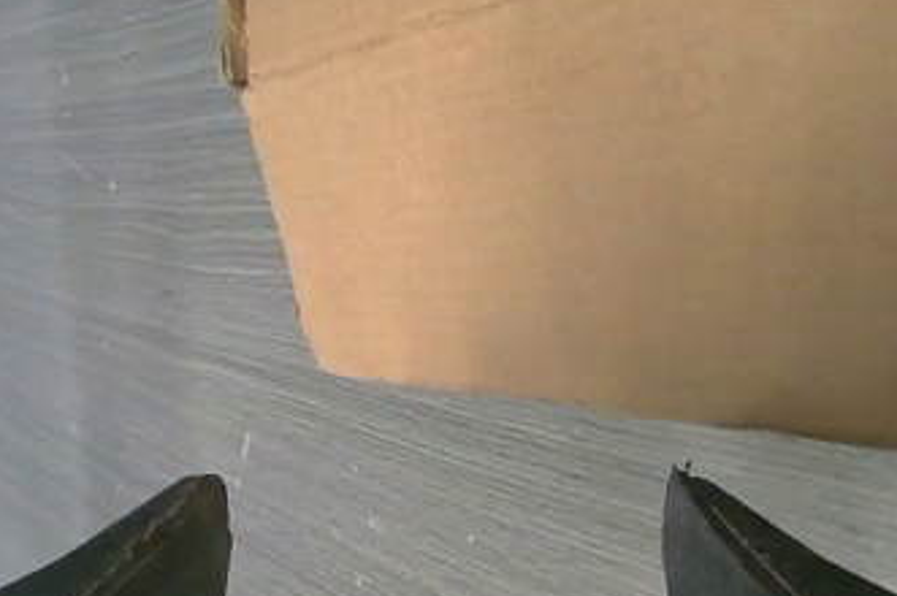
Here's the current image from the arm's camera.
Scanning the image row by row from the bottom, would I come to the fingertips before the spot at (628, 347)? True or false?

True

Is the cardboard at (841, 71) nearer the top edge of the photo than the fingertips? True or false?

True

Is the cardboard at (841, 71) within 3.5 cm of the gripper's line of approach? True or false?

False

